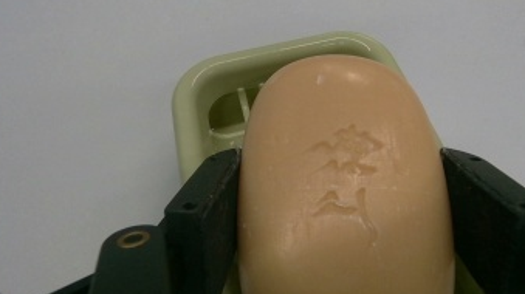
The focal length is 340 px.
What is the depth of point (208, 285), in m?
0.069
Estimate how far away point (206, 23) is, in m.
0.181
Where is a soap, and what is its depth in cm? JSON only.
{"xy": [347, 273], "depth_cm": 6.9}
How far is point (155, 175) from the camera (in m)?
0.141
